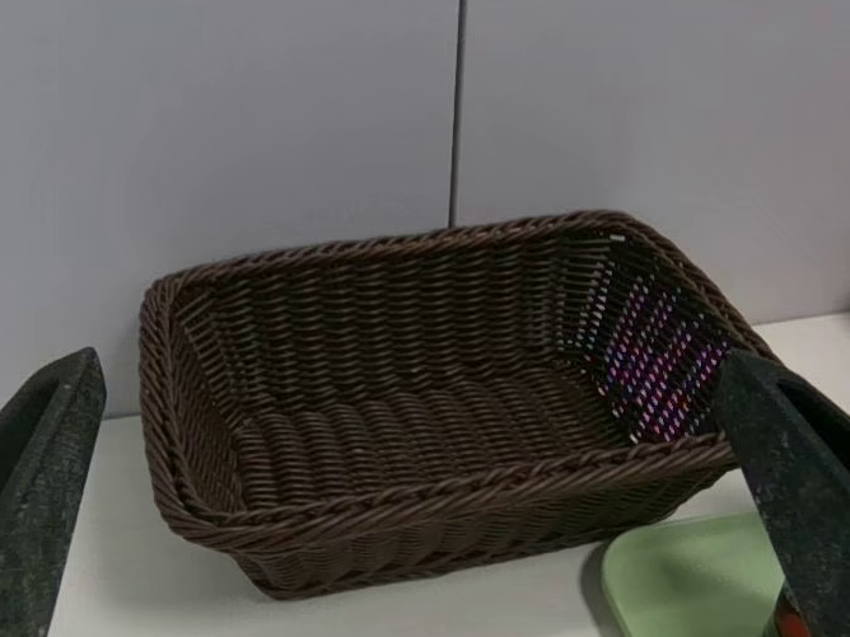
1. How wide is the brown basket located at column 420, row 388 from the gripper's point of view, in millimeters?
I'd estimate 189 mm.
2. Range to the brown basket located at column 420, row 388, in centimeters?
51.9 cm from the camera.
